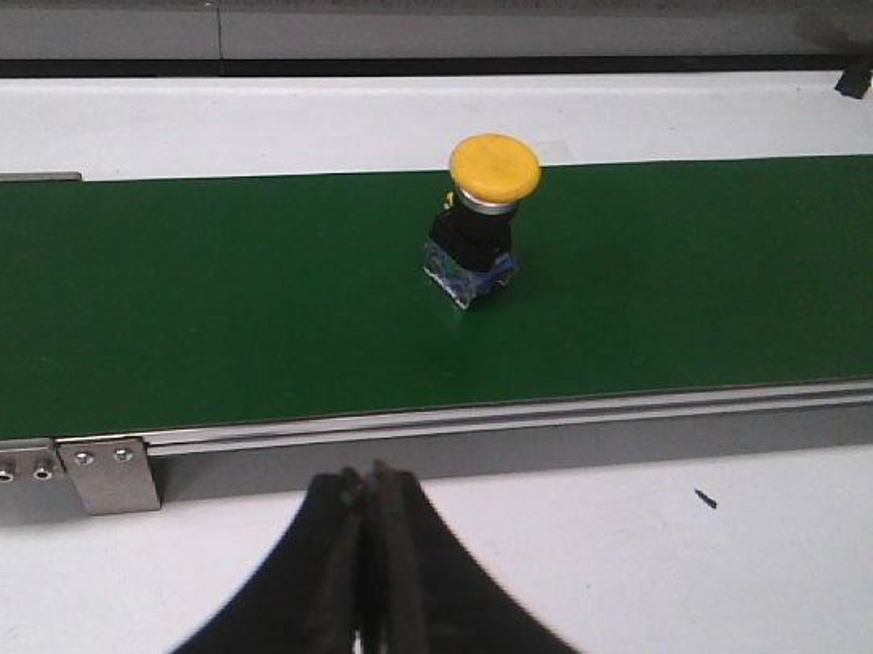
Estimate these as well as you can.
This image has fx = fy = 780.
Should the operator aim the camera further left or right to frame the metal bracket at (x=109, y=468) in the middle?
left
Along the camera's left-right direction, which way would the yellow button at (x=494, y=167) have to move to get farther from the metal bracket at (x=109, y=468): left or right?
right
